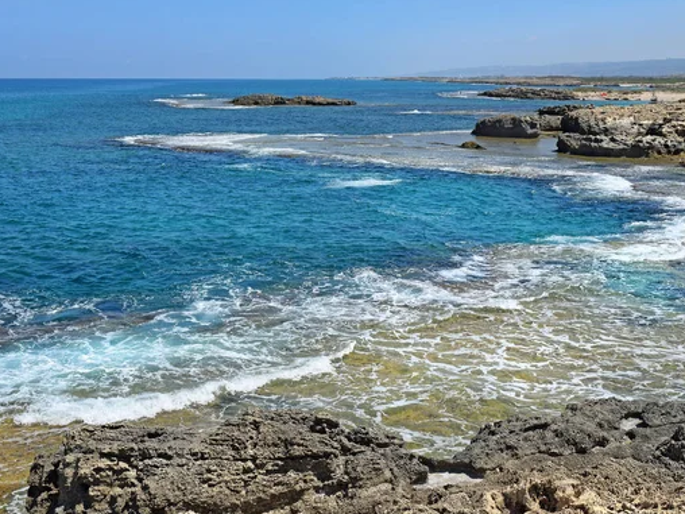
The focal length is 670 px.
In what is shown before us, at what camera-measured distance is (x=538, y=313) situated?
53.0 feet

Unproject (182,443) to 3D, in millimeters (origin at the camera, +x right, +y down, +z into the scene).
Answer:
(-1797, 2093, 7533)

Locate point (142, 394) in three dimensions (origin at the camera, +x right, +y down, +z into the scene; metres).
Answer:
(-3.60, 2.47, 12.05)

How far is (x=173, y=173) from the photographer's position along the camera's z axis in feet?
124

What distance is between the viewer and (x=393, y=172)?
3921cm

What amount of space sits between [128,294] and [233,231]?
7652 mm

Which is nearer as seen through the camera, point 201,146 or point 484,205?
point 484,205

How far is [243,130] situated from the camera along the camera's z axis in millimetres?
64730

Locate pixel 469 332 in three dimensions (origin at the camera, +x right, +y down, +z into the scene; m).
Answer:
(2.87, 1.70, 15.03)

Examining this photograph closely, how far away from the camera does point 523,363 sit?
13353mm

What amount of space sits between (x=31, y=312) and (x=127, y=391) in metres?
5.48

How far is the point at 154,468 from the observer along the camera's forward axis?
23.4 feet

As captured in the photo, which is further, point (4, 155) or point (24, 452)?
point (4, 155)

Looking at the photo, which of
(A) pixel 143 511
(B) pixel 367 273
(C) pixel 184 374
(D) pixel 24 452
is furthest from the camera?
(B) pixel 367 273

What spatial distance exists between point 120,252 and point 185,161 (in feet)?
72.2

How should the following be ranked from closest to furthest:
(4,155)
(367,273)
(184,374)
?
(184,374) → (367,273) → (4,155)

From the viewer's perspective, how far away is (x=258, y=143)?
52341mm

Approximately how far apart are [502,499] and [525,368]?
6.67 meters

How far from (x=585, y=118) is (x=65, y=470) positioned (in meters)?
51.1

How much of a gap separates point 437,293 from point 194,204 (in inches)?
591

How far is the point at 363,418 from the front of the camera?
11084 mm

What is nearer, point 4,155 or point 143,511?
point 143,511

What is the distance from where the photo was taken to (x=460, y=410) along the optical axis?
1134 cm
